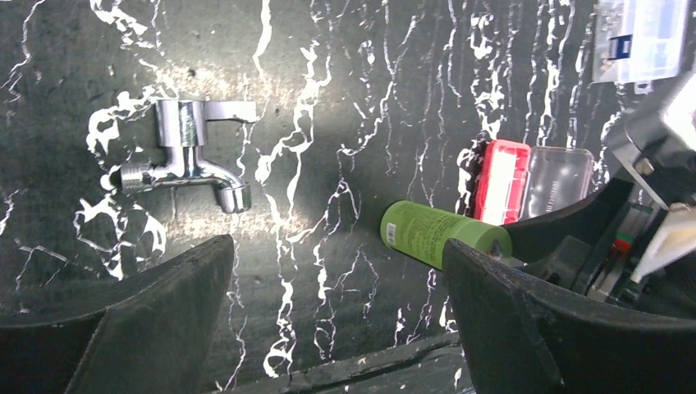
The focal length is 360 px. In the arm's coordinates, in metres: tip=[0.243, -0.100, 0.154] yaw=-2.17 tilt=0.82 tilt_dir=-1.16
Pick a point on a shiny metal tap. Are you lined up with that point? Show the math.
Shiny metal tap: pixel (187, 160)
Spot straight below the gripper: (250, 193)
Offset right in the image ≈ -0.042 m
Offset up in the image ≈ 0.026 m
Image right, in the arm's axes = (cos(yaw), sin(yaw)) = (cos(-2.17), sin(-2.17)) = (-0.564, -0.826)
Image up, in the arm's axes = (-sin(yaw), cos(yaw)) = (0.826, -0.564)
Move = offset right × image right + offset up × image up = -0.042 × (-0.564, -0.826) + 0.026 × (0.826, -0.564) = (0.045, 0.020) m
Goal = tip + move = (0.243, -0.100) + (0.045, 0.020) = (0.288, -0.080) m
Distance to move = √(0.045² + 0.020²) = 0.049 m
Lined up (within 0.02 m)? 0.049 ≥ 0.02, so no
